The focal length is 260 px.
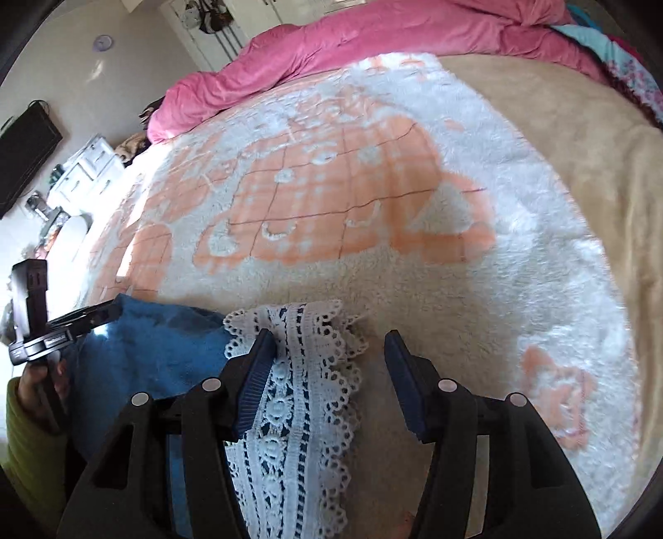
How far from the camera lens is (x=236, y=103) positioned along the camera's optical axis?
586mm

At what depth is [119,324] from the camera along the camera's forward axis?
7.12 inches

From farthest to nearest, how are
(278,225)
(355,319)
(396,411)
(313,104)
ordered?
(313,104)
(278,225)
(355,319)
(396,411)

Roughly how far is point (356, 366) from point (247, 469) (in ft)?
0.245

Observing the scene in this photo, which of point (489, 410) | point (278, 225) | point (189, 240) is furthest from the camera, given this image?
point (189, 240)

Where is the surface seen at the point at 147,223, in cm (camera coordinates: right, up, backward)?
(-30.1, 7.8, -33.2)

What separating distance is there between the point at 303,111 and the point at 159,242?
0.911ft

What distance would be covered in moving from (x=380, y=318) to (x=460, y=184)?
0.356 feet

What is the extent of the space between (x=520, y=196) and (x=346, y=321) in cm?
14.2

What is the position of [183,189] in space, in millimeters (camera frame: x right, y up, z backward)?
(-231, 129, -335)

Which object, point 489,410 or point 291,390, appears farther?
point 291,390

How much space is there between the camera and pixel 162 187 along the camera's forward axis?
0.399 meters

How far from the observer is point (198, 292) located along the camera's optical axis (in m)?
0.190

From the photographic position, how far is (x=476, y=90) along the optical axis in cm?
23.0

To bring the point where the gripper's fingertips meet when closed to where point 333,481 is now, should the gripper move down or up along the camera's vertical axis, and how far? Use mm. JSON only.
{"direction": "down", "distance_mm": 54}

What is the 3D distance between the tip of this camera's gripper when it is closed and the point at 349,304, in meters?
0.022

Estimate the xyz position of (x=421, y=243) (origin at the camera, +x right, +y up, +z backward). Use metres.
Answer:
(0.053, 0.016, -0.141)

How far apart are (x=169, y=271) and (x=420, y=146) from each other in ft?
0.878

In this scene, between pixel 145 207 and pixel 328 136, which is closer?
pixel 328 136

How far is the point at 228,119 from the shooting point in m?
0.496

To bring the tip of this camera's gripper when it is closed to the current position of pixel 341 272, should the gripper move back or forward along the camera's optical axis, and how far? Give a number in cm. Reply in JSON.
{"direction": "forward", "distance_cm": 2.1}

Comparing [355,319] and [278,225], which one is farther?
[278,225]

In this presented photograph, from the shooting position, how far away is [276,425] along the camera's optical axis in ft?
0.311

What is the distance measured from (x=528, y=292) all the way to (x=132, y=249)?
0.464 meters

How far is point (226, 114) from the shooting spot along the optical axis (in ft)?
1.798

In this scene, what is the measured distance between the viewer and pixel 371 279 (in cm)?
14.1

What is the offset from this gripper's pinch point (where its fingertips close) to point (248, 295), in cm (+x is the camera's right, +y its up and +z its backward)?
(-5.7, 2.0, -3.8)
